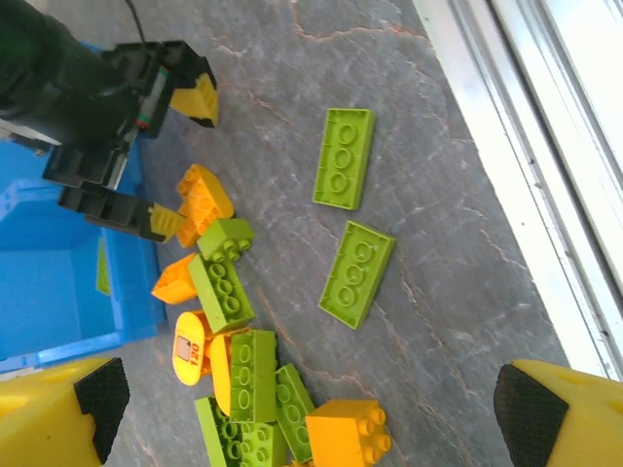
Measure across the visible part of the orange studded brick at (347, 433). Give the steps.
Physical size ≈ 5.1 cm
Edges: (308, 433), (386, 433)
Apparent size = 386 - 308 = 78 px
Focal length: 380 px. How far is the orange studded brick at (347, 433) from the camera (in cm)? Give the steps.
Distance from the camera = focal length × physical size / apparent size = 380 × 5.1 / 78 = 24.8 cm
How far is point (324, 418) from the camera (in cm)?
23.8
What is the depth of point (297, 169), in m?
0.290
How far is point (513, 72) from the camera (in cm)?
20.2
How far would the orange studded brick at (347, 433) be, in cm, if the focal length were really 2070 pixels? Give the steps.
Distance from the camera = focal length × physical size / apparent size = 2070 × 5.1 / 78 = 135.3 cm
